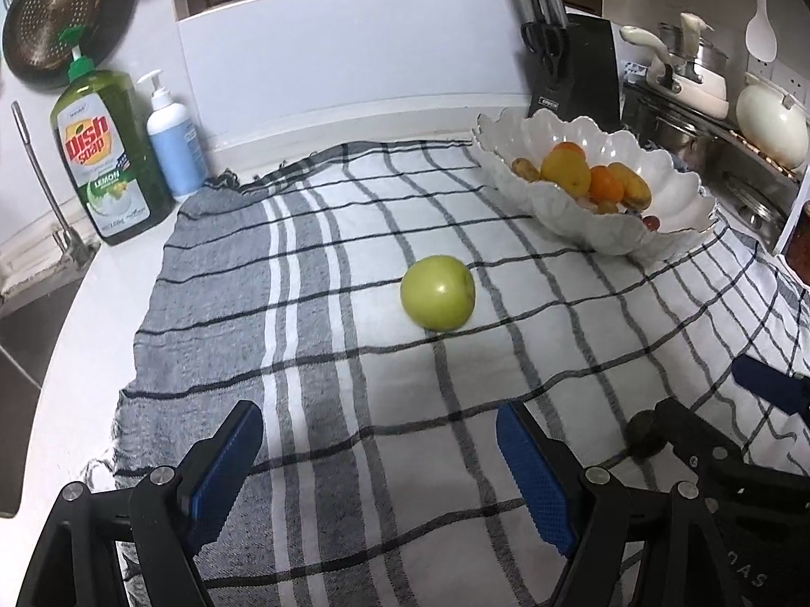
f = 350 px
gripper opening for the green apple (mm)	46
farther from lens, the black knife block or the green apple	black knife block
